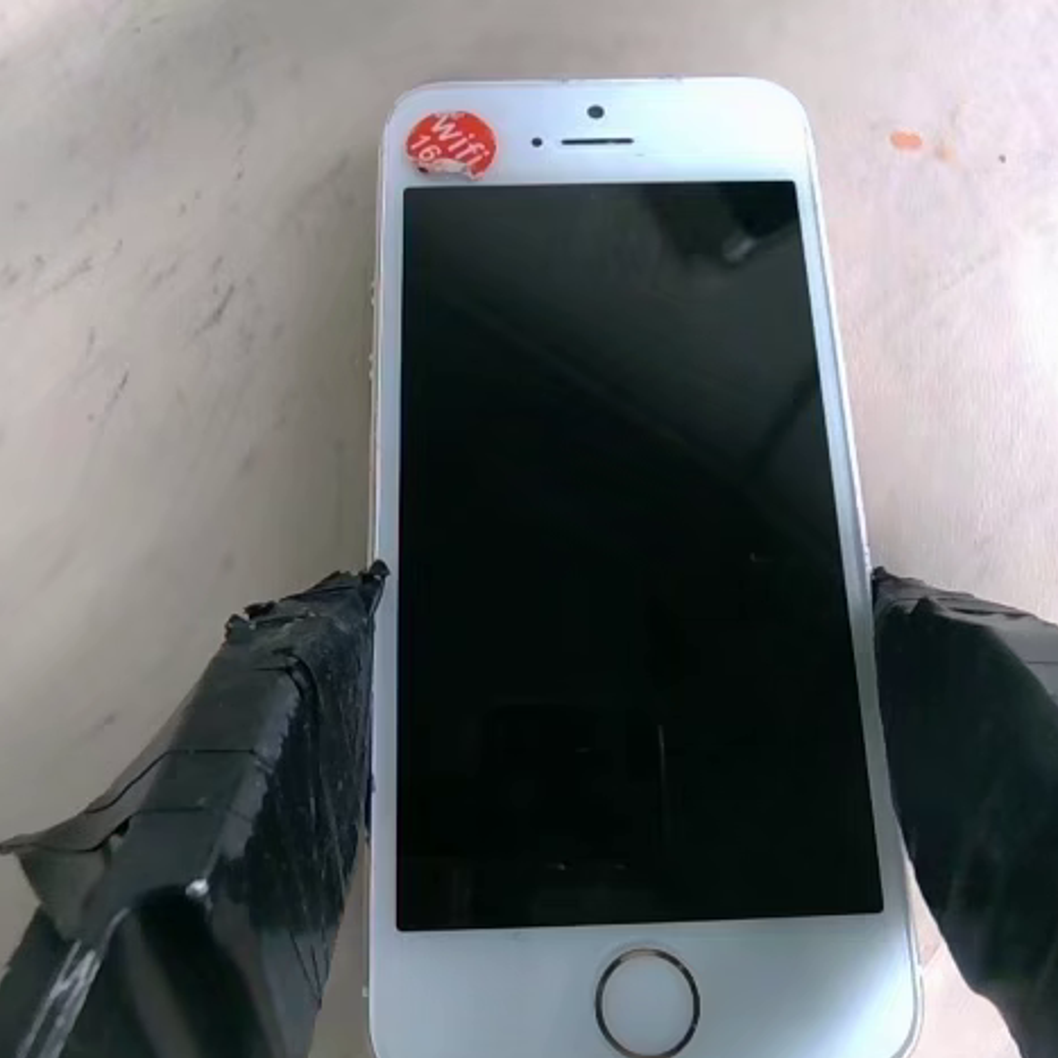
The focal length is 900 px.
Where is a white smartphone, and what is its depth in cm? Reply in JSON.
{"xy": [642, 884], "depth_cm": 8.8}
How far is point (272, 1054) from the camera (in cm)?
6.5
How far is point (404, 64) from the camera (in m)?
0.129
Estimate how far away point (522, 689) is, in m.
0.094
